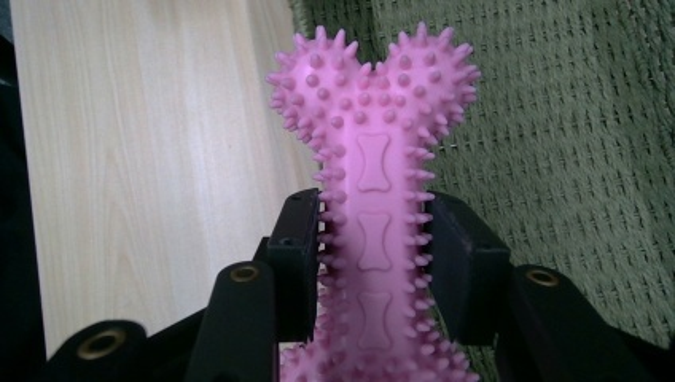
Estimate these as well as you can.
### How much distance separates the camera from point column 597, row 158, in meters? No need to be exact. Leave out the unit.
0.26

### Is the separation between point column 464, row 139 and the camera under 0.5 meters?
yep

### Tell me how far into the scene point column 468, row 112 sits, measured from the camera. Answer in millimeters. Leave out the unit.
268

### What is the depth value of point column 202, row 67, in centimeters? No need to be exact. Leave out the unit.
29

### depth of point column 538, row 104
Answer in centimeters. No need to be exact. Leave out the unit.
27

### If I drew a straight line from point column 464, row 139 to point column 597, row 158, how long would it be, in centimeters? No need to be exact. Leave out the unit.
10

